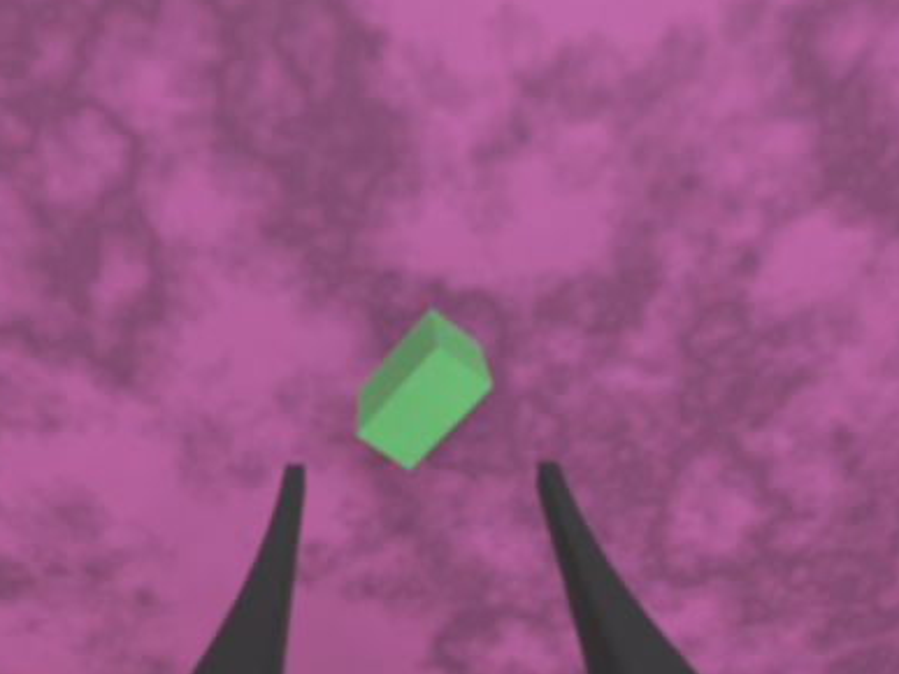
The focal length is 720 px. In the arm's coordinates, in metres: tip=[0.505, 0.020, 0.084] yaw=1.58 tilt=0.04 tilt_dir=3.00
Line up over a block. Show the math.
Block: pixel (421, 389)
Spot straight below the gripper: (412, 393)
Error right in the picture ≈ 0.003 m
Error up in the picture ≈ 0.001 m
Picture right, in the arm's axes = (cos(yaw), sin(yaw)) = (cos(1.58), sin(1.58)) = (-0.009, 1.000)
Picture up, in the arm's axes = (-sin(yaw), cos(yaw)) = (-1.000, -0.009)
Move = error right × picture right + error up × picture up = 0.003 × (-0.009, 1.000) + 0.001 × (-1.000, -0.009) = (-0.001, 0.003) m
Target = tip + move = (0.505, 0.020) + (-0.001, 0.003) = (0.504, 0.023) m
Length of the move = √((-0.001)² + 0.003²) = 0.003 m
Already lined up (within 0.02 m)? 0.003 < 0.02, so yes
